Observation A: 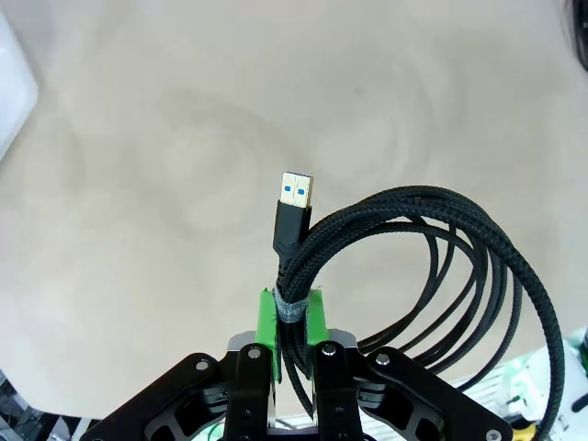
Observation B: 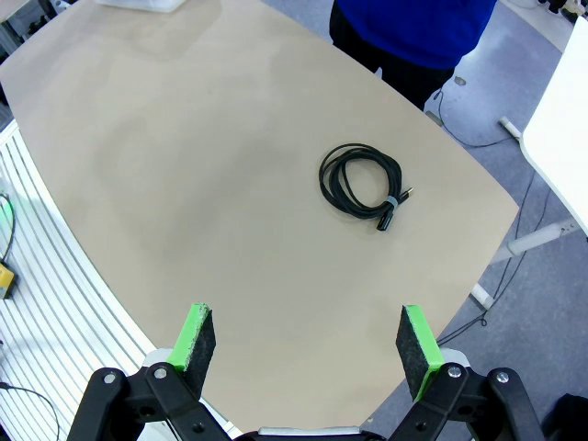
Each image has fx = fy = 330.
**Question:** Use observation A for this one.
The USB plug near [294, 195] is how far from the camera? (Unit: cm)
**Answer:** 12.5 centimetres

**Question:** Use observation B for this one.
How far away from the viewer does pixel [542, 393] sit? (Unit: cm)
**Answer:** 121.7 centimetres

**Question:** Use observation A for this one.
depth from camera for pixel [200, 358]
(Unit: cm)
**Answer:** 10.1 centimetres

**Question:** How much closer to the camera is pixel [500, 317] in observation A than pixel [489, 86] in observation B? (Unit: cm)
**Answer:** 139.7 centimetres

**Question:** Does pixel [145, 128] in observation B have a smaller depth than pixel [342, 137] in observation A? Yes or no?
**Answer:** No

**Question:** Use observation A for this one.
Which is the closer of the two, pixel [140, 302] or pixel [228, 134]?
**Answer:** Pixel [228, 134]

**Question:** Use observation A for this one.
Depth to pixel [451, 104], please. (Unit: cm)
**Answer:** 24.3 centimetres

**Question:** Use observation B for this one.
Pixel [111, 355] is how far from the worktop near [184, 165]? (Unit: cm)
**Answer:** 39.9 centimetres

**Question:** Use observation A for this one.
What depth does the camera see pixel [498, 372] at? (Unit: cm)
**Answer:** 55.1 centimetres

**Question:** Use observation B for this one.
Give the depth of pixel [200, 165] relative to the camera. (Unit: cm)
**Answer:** 51.5 centimetres

